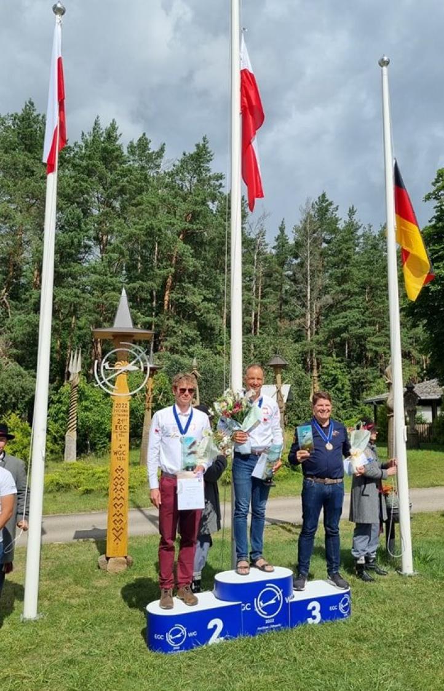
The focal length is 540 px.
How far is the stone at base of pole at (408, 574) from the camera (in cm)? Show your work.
Endpoints: (396, 571), (418, 574)
Physical span ~ 26.1 cm
Span in the image = sqrt((418 - 396)**2 + (574 - 571)**2) = 22 px
Depth = focal length * physical span / span in the image = 540 * 26.1 / 22 = 640.6 cm
